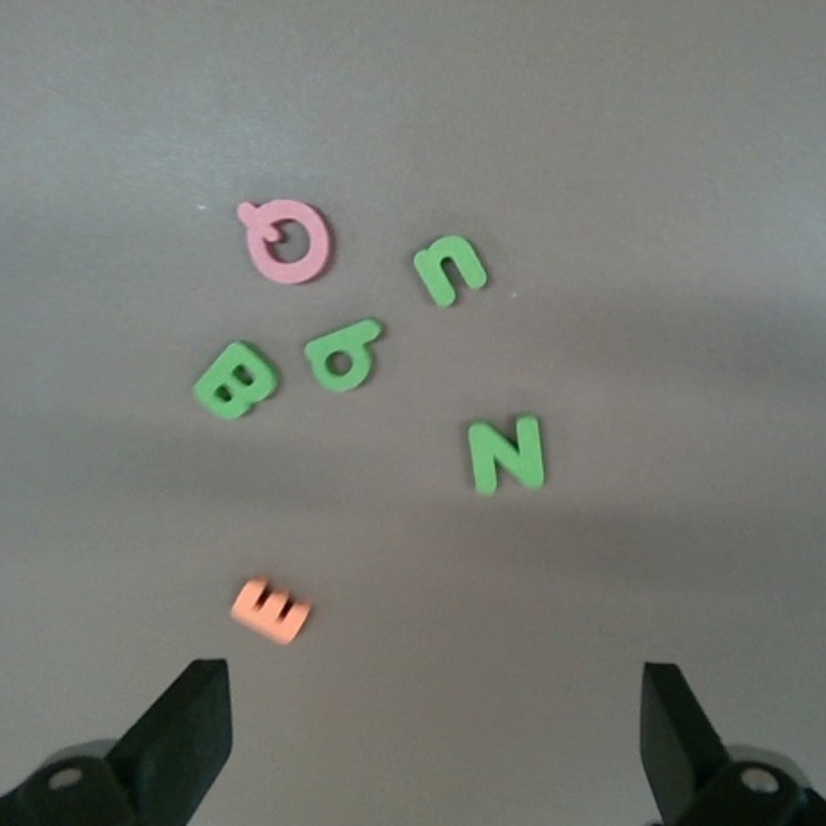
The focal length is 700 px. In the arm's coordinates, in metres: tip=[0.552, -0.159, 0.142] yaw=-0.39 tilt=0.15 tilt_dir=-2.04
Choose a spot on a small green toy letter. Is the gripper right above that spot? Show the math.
Small green toy letter: at (492, 452)
Going straight down, the gripper lands at: (459, 496)
Offset right in the picture ≈ 0.015 m
Offset up in the picture ≈ 0.021 m
Picture right, in the arm's axes = (cos(yaw), sin(yaw)) = (cos(-0.39), sin(-0.39)) = (0.925, -0.380)
Picture up, in the arm's axes = (-sin(yaw), cos(yaw)) = (0.380, 0.925)
Move = offset right · picture right + offset up · picture up = 0.015 · (0.925, -0.380) + 0.021 · (0.380, 0.925) = (0.022, 0.014) m
Target = tip + move = (0.552, -0.159) + (0.022, 0.014) = (0.574, -0.145) m
Distance to move = √(0.022² + 0.014²) = 0.026 m
Lined up (within 0.02 m)? 0.026 ≥ 0.02, so no
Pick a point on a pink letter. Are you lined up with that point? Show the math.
Pink letter: at (263, 218)
Going straight down, the gripper lands at: (459, 496)
Offset right in the picture ≈ -0.074 m
Offset up in the picture ≈ 0.121 m
Picture right, in the arm's axes = (cos(yaw), sin(yaw)) = (cos(-0.39), sin(-0.39)) = (0.925, -0.380)
Picture up, in the arm's axes = (-sin(yaw), cos(yaw)) = (0.380, 0.925)
Move = offset right · picture right + offset up · picture up = -0.074 · (0.925, -0.380) + 0.121 · (0.380, 0.925) = (-0.022, 0.140) m
Target = tip + move = (0.552, -0.159) + (-0.022, 0.140) = (0.530, -0.019) m
Distance to move = √((-0.022)² + 0.140²) = 0.142 m
Lined up (within 0.02 m)? 0.142 ≥ 0.02, so no
